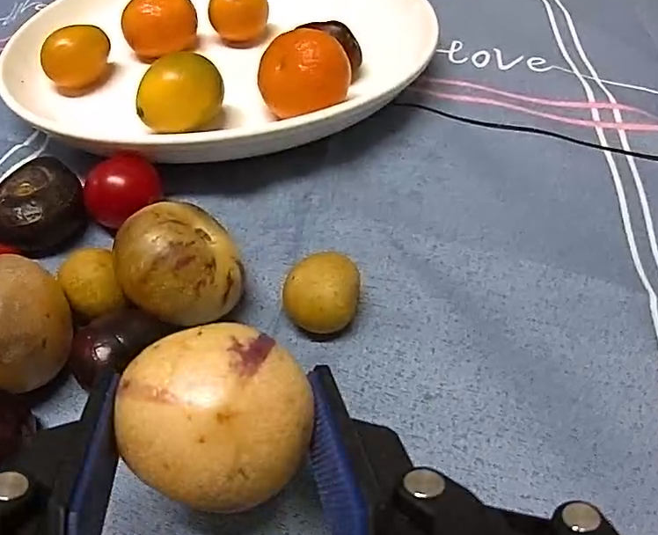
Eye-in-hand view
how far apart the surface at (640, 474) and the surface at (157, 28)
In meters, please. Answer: 0.31
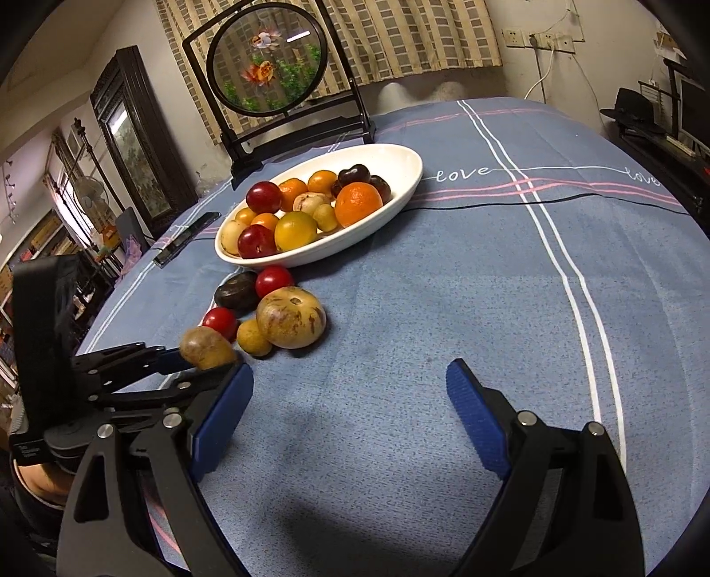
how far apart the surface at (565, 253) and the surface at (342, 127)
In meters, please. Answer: 0.53
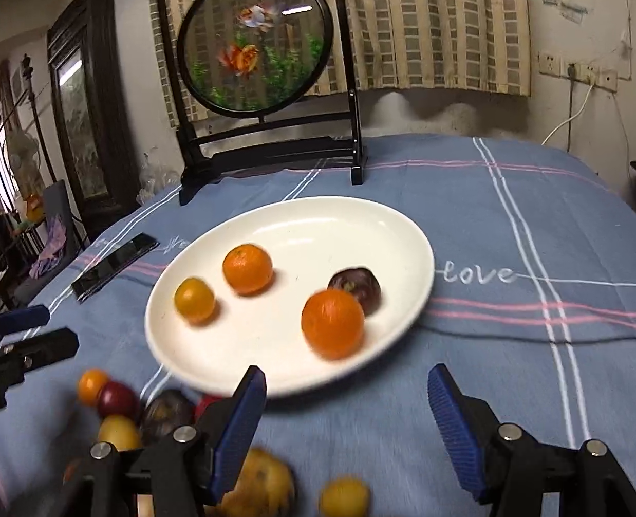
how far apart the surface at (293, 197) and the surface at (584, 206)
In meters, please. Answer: 0.42
